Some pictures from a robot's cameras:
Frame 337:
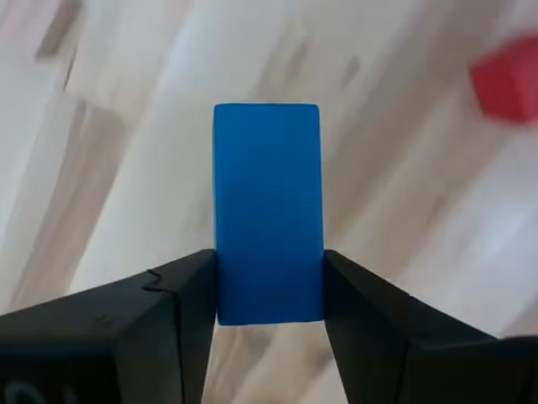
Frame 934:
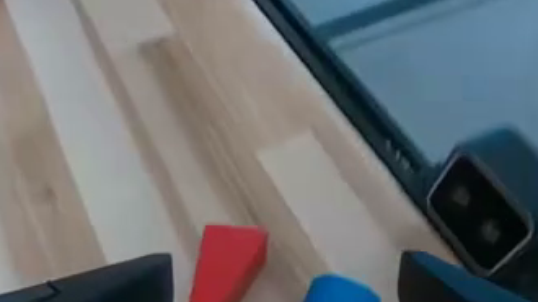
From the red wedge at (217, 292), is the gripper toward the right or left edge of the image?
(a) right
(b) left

a

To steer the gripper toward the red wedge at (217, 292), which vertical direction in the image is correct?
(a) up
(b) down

b

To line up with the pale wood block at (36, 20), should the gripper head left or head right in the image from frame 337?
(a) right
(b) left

b

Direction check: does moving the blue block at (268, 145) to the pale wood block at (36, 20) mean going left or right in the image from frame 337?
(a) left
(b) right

a

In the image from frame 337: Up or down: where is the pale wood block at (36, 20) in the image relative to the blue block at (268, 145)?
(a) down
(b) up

b

